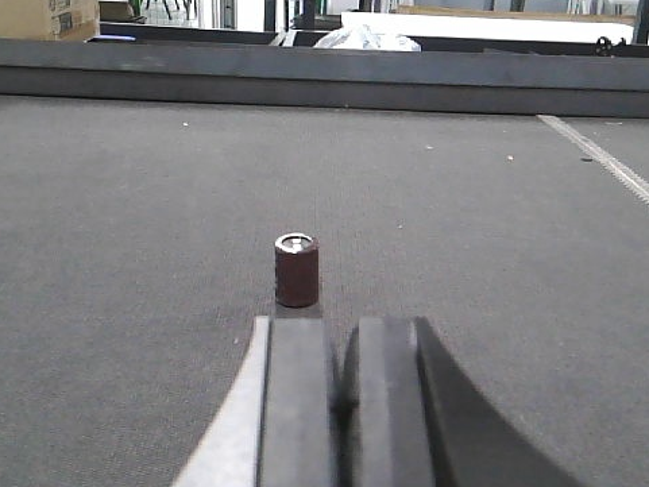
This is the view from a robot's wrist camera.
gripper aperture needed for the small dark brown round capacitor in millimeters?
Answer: 28 millimeters
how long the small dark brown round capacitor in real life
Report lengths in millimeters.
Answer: 50 millimeters
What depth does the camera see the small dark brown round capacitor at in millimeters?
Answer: 425 millimeters
